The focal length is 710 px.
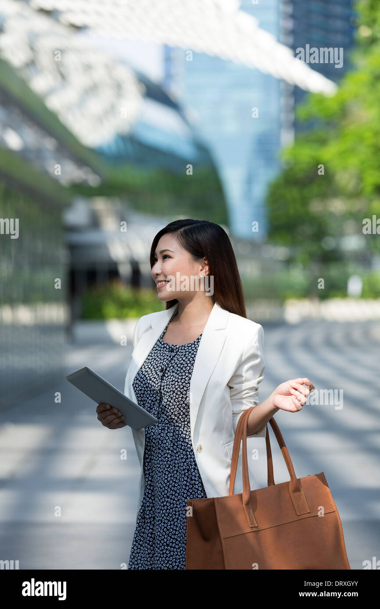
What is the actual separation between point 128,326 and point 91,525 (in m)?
20.2

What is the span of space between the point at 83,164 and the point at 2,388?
242 inches

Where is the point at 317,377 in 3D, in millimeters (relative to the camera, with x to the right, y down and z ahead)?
(2554, 1459, 14203)

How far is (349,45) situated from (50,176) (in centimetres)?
4925

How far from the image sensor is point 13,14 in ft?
32.6

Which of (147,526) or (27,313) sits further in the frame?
(27,313)

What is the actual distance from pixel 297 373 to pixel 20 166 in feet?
24.0

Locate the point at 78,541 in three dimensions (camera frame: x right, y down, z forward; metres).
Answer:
(-0.76, 1.62, 4.86)

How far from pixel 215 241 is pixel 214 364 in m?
0.46

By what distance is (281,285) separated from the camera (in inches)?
1750

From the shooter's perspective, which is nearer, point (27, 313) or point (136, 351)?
point (136, 351)

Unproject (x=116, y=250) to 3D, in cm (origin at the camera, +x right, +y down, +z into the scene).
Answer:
(-334, -246, 3228)

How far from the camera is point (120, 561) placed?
4.46 metres

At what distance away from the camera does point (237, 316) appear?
104 inches

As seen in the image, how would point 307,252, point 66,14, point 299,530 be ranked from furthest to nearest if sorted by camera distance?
point 307,252, point 66,14, point 299,530

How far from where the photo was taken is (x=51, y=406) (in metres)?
11.2

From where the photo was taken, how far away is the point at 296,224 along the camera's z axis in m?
42.3

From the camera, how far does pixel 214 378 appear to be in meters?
2.52

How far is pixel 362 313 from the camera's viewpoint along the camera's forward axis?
45.0m

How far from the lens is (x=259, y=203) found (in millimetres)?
48031

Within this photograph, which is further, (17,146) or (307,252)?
(307,252)

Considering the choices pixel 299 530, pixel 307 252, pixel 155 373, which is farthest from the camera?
pixel 307 252

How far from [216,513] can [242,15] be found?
7.75 m
